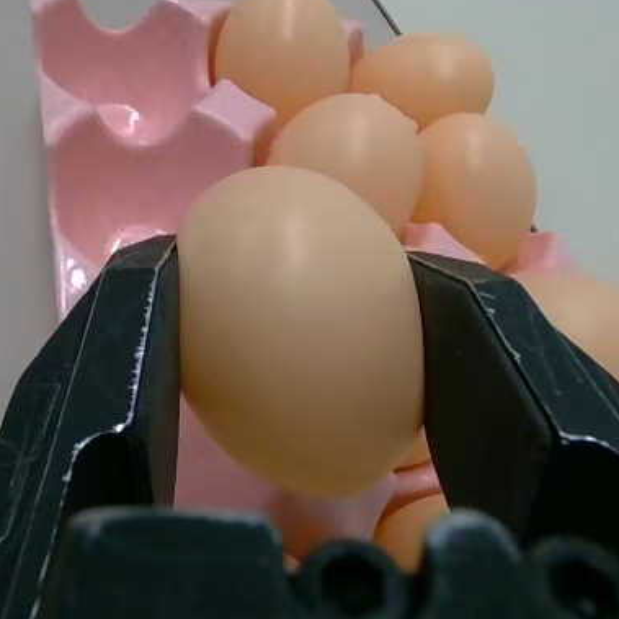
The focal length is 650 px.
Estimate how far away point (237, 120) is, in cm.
16.3
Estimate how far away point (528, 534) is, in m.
0.06
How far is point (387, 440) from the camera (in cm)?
8.4
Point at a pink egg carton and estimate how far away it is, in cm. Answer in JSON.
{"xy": [116, 172], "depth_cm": 16.0}
